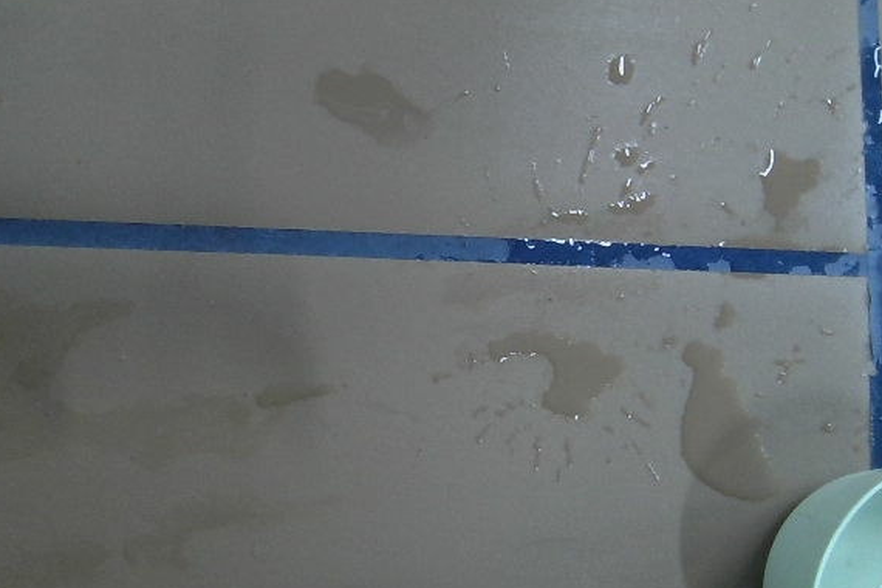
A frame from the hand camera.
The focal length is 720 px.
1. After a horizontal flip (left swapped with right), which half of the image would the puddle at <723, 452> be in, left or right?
left
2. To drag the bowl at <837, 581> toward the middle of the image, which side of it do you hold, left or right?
left
